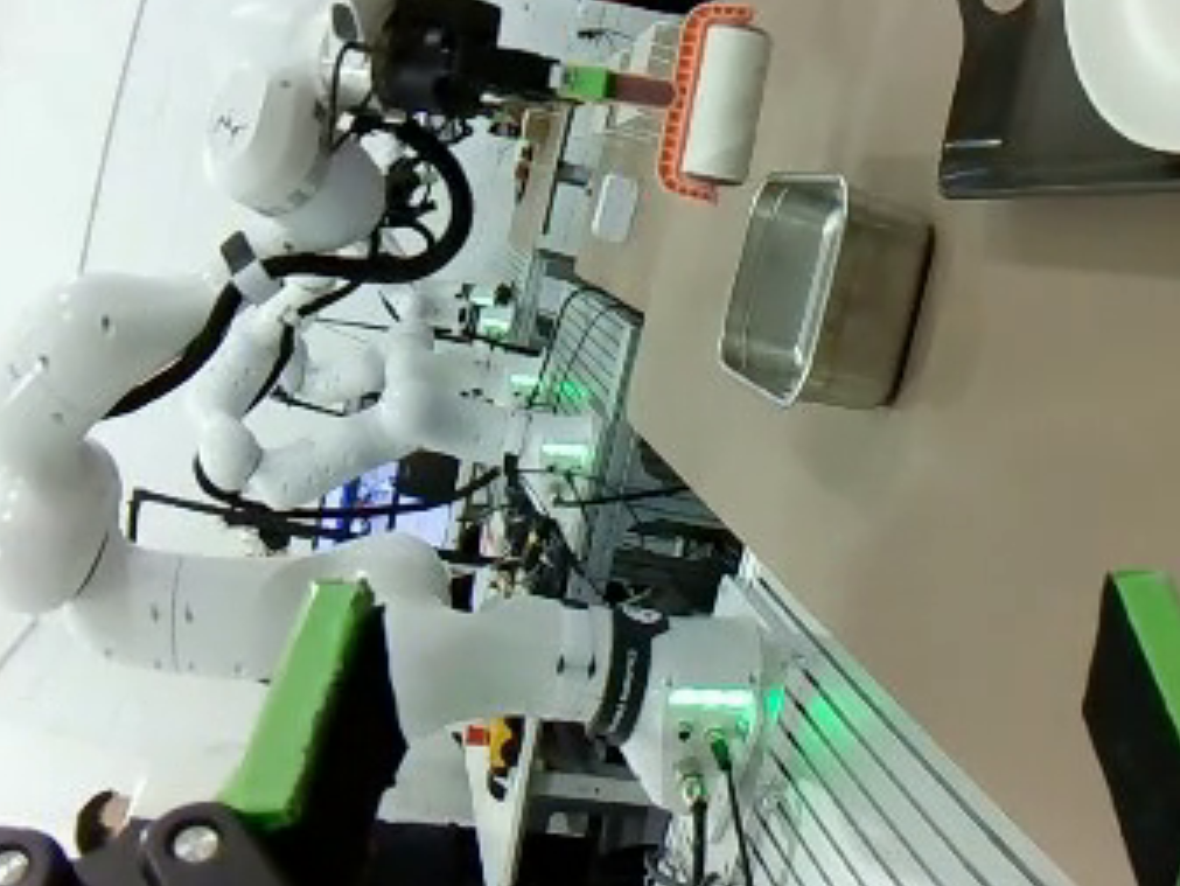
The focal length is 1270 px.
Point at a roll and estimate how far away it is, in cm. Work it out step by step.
Position in the image: (737, 54)
Endpoints: (711, 181), (742, 26)
Span in the image = sqrt((742 - 711)**2 + (181 - 26)**2) = 158 px
Physical span ~ 10.4 cm
Distance = focal length * physical span / span in the image = 1270 * 10.4 / 158 = 83.6 cm
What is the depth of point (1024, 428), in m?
0.541
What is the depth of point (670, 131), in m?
0.855
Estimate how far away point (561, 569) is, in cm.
228.4
